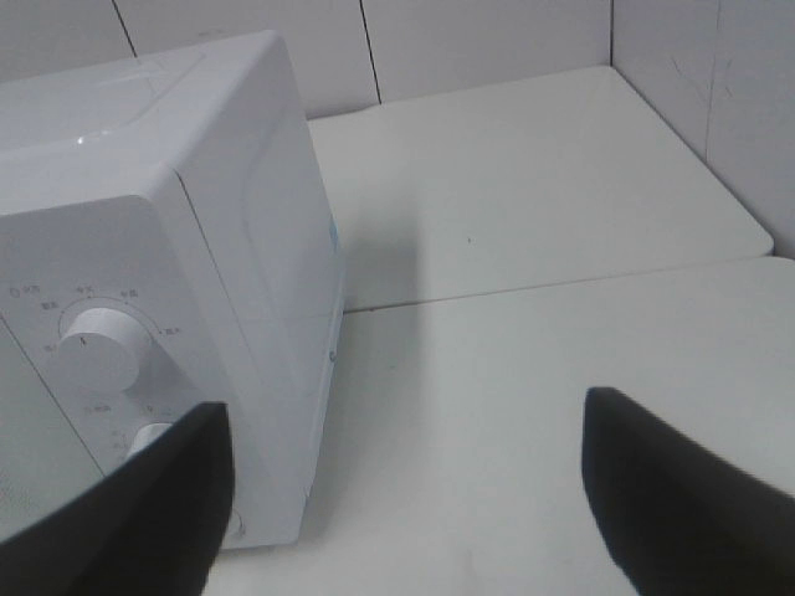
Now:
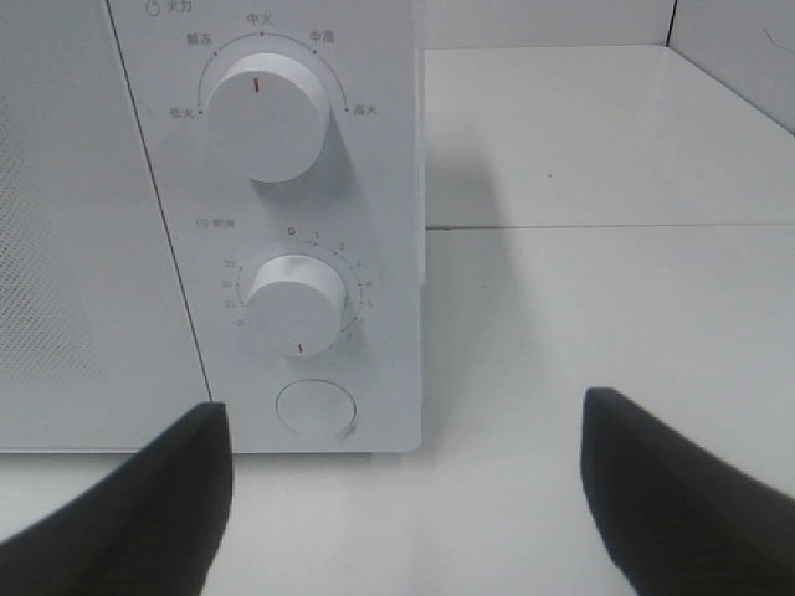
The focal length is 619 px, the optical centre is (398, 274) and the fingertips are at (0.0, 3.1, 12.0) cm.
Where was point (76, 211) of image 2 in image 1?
out of view
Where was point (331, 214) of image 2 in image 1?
[173, 395]
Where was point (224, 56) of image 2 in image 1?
[68, 313]
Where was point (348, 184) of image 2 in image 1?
[178, 376]
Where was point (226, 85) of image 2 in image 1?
[64, 341]
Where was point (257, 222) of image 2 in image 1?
[125, 406]
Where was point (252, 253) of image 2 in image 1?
[128, 425]
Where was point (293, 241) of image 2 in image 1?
[153, 414]
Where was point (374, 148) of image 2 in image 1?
[185, 349]
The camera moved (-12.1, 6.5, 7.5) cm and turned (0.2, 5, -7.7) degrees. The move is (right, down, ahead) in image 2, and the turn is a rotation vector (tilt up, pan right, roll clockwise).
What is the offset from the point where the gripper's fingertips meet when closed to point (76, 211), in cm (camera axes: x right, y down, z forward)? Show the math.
Match in image 1: out of view, so can't triangulate
Depth by eye ≈ 22.8 cm
Right of the camera ≈ -11.7 cm
Down from the camera ≈ -2.3 cm
Offset = (right, down, depth) − fingertips = (-11.7, -2.3, 22.8) − (0.0, 3.1, 12.0) = (-11.7, -5.4, 10.8) cm
Would closing now pinch that exact spot? no
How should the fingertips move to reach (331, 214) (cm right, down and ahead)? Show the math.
Match in image 1: (173, 395)
Lens distortion: small
Corrected for the turn = (173, 395) rotated by (-0.2, -5, 7.7) degrees = (95, 366)
Disparity in x = 95 − 331 = -236 px
Pixels from centre = 95 − 398 = -303 px
Depth = (focal length × move right − pixels from centre × move ahead) / disparity = (619 × (-12.1) − (-303) × 7.5) / (-236) = (-7489.9 − (-2272.5)) / (-236) = -5217.4 / (-236) = 22.1 cm
Right of the camera = (x − centre x) × depth / focal length = (331 − 398) × 22.1 / 619 = -2.4 cm
Down from the camera = (y − centre y) × depth / focal length = (214 − 274) × 22.1 / 619 = -2.1 cm
Offset = (right, down, depth) − fingertips = (-2.4, -2.1, 22.1) − (0.0, 3.1, 12.0) = (-2.4, -5.2, 10.1) cm
Would closing now pinch that exact spot? no
